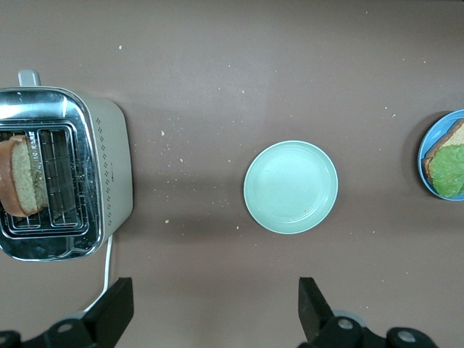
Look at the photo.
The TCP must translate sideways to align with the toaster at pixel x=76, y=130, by 20.5 cm to the left.
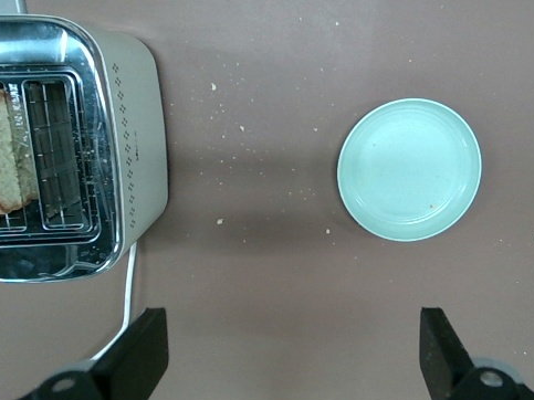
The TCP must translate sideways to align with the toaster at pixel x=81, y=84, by 20.4 cm to the left.
